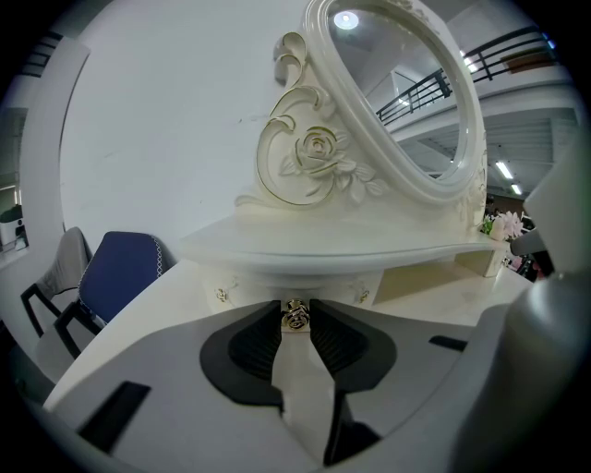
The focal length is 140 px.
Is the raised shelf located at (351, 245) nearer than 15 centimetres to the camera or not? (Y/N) Y
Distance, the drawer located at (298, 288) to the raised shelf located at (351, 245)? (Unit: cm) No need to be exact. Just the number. 5
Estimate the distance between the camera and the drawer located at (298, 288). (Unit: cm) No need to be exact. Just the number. 10
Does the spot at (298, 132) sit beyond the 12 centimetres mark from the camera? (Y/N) Y
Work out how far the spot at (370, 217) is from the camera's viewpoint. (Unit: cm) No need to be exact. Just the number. 21
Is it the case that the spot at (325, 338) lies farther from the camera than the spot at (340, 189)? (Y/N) N
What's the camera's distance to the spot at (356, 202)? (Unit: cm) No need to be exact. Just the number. 21
